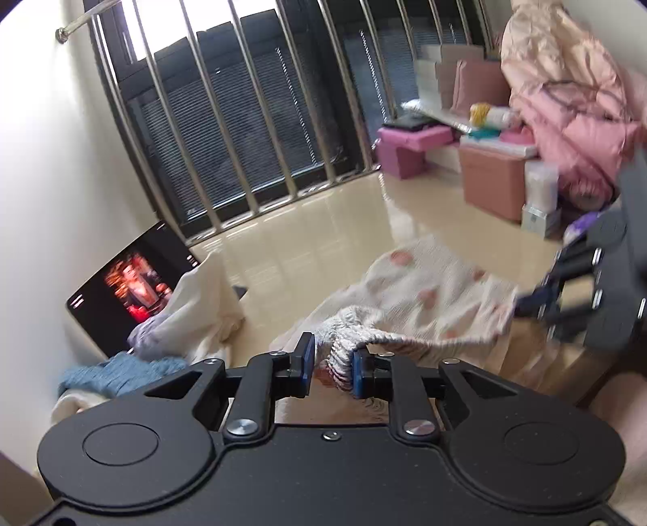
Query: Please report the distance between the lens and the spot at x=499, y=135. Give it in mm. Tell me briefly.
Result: Estimated at 507 mm.
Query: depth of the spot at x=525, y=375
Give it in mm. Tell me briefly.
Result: Its depth is about 238 mm.
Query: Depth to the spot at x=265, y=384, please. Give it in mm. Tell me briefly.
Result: Its depth is about 79 mm.
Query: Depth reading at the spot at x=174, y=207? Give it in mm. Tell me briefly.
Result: 867 mm.
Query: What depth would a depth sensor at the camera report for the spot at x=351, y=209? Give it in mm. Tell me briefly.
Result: 746 mm, roughly.
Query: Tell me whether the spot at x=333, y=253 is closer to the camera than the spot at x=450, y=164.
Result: yes
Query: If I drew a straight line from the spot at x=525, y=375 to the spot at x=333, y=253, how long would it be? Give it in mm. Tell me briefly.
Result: Looks like 430 mm.
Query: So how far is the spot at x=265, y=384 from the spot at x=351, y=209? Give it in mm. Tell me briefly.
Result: About 693 mm, straight-line.
